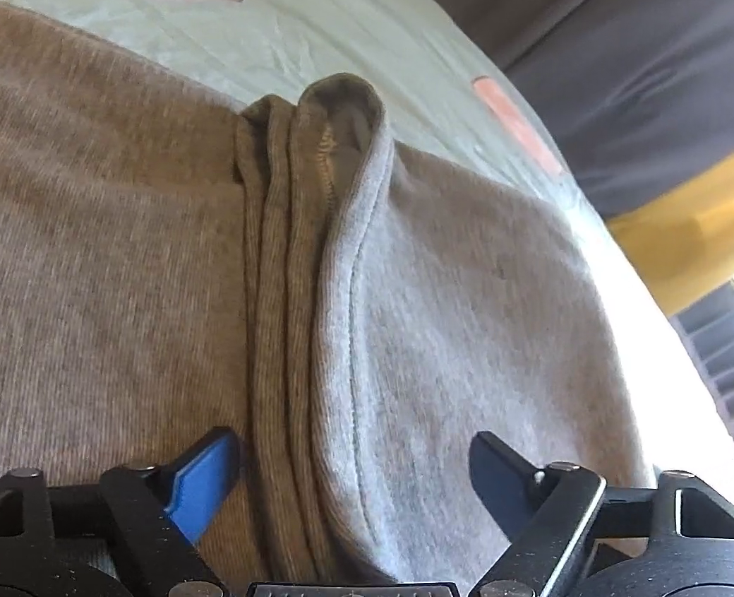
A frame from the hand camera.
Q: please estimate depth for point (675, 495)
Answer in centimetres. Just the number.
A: 8.1
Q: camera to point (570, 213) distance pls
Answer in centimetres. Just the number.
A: 45.3
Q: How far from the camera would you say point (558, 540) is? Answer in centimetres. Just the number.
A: 7.4
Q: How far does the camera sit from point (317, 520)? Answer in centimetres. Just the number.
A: 13.0
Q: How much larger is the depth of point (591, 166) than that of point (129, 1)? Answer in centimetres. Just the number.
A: 91.2
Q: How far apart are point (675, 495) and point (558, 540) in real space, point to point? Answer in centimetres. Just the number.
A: 2.8
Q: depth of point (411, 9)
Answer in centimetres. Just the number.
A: 49.1
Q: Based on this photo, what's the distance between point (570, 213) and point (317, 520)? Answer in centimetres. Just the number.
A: 40.2
